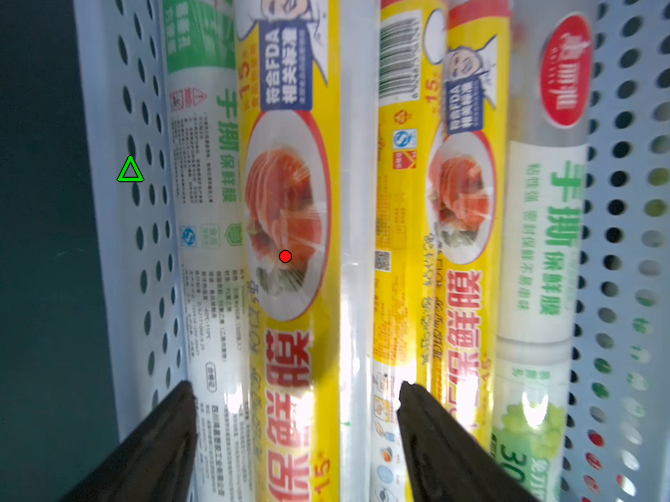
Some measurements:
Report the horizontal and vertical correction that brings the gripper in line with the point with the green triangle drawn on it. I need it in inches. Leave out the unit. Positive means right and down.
(-2.3, -2.5)
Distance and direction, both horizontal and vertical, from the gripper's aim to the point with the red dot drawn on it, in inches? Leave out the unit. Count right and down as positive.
(-0.2, -1.5)
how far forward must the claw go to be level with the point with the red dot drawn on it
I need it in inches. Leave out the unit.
1.0
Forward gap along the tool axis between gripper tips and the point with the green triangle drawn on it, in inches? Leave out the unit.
1.4
